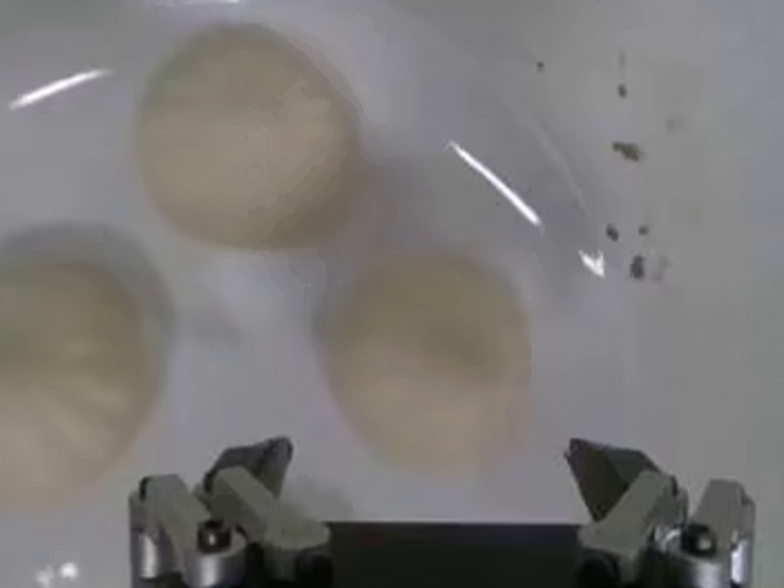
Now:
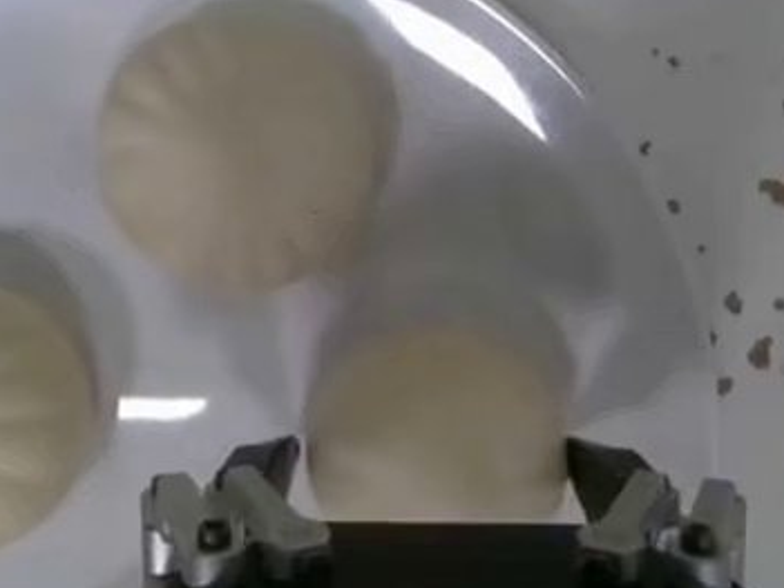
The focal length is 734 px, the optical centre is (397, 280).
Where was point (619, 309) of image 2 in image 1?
[535, 242]
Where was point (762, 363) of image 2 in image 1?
[639, 274]
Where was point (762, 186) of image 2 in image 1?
[615, 147]
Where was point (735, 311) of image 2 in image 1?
[614, 239]
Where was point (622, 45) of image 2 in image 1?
[504, 54]
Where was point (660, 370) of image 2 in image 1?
[571, 284]
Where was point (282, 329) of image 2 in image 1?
[287, 284]
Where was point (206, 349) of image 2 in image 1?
[228, 307]
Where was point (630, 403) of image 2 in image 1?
[555, 311]
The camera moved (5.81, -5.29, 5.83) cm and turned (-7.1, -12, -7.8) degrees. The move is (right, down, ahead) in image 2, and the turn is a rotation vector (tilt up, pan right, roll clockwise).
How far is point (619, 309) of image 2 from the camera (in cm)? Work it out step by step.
In image 1: (535, 242)
Lens distortion: small
Without the rotation = (535, 242) rotated by (7.1, 12, 7.8) degrees = (717, 176)
Shift in y = 176 - 309 = -133 px
Pixels from centre = 176 - 280 = -104 px
Depth = (focal length * move down - pixels from centre * move ahead) / shift = (734 * (-5.29) - (-104) * 5.83) / (-133) = (-3882.86 - (-606.32)) / (-133) = -3276.54 / (-133) = 24.6 cm
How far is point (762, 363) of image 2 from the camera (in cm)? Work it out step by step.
In image 1: (639, 274)
Lens distortion: small
Without the rotation = (639, 274) rotated by (7.1, 12, 7.8) degrees = (832, 225)
Shift in y = 225 - 363 = -138 px
Pixels from centre = 225 - 280 = -55 px
Depth = (focal length * move down - pixels from centre * move ahead) / shift = (734 * (-5.29) - (-55) * 5.83) / (-138) = (-3882.86 - (-320.65)) / (-138) = -3562.21 / (-138) = 25.8 cm
